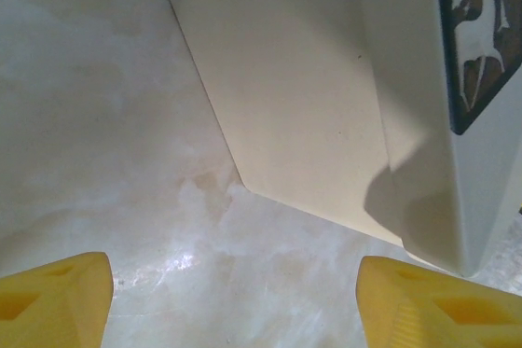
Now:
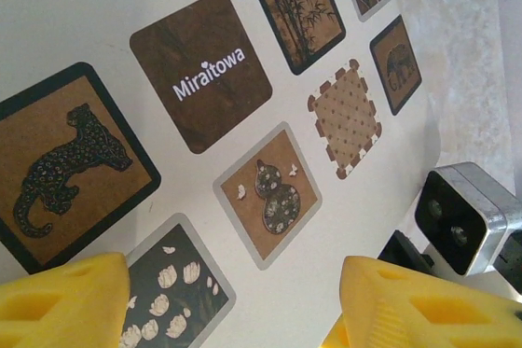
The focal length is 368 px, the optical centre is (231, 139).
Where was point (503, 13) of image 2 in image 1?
out of view
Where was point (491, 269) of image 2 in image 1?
out of view
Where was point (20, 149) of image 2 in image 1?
out of view
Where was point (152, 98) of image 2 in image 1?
out of view
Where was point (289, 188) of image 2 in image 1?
out of view
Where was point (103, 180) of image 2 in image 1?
out of view
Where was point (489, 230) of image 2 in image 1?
out of view
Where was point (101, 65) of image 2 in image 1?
out of view
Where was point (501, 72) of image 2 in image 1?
out of view
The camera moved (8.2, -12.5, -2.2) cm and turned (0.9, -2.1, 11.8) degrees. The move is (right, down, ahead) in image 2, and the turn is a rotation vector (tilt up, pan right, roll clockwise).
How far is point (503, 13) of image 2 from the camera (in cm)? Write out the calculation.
Same point in image 1: out of view, so can't triangulate
Estimated depth ≈ 56.8 cm
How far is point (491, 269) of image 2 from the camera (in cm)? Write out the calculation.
Same point in image 1: out of view, so can't triangulate
Estimated depth ≈ 16.5 cm
